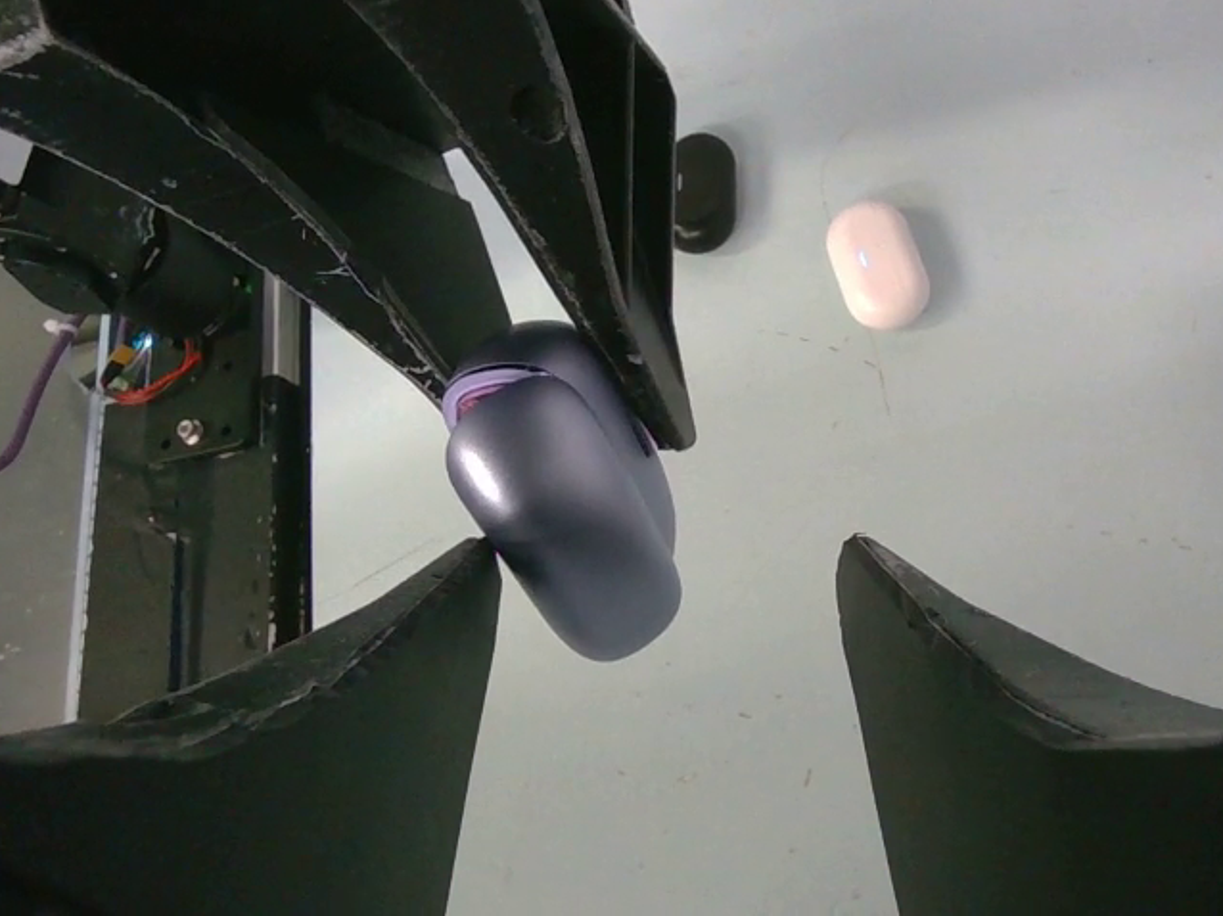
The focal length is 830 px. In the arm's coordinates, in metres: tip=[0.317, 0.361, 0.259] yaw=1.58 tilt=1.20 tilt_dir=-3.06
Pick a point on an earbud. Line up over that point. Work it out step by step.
Earbud: pixel (554, 470)
Spot straight below the gripper: (669, 554)
Error right in the picture ≈ -0.013 m
Error up in the picture ≈ 0.009 m
Picture right, in the arm's axes = (cos(yaw), sin(yaw)) = (cos(1.58), sin(1.58)) = (-0.009, 1.000)
Picture up, in the arm's axes = (-sin(yaw), cos(yaw)) = (-1.000, -0.009)
Move = error right × picture right + error up × picture up = -0.013 × (-0.009, 1.000) + 0.009 × (-1.000, -0.009) = (-0.009, -0.013) m
Goal = tip + move = (0.317, 0.361) + (-0.009, -0.013) = (0.308, 0.348) m
Distance to move = √((-0.009)² + (-0.013)²) = 0.016 m
Lined up before moving (within 0.02 m)? 0.016 < 0.02, so yes
